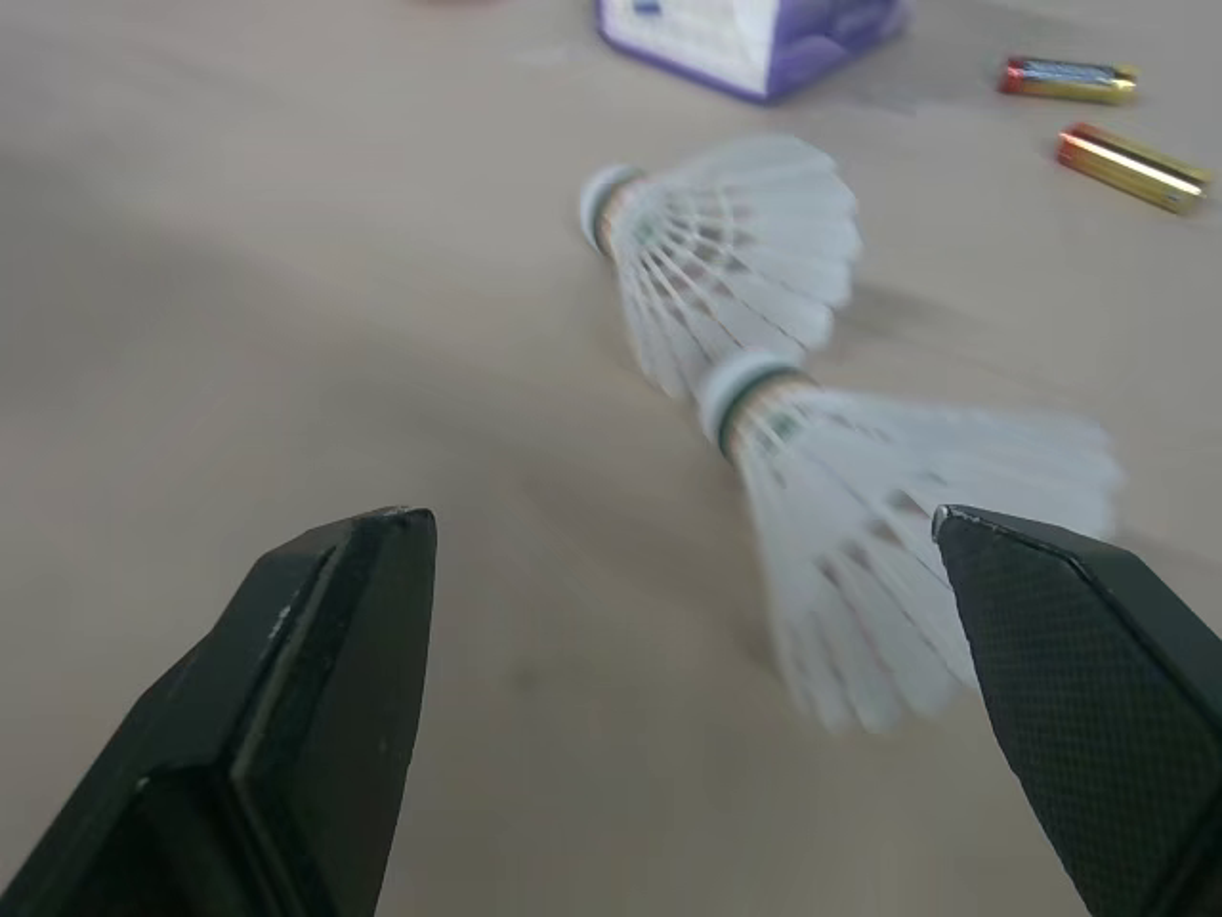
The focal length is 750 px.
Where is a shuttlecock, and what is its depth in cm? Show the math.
Position in the image: (736, 247)
Edge pixels: (621, 290), (853, 208)
Size in the image = sqrt((853 - 621)**2 + (290 - 208)**2) = 246 px
Physical size ~ 6.0 cm
Distance from the camera = focal length * physical size / size in the image = 750 * 6.0 / 246 = 18.3 cm
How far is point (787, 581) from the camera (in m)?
0.133
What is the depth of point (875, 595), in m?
0.123
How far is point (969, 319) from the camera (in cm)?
20.4
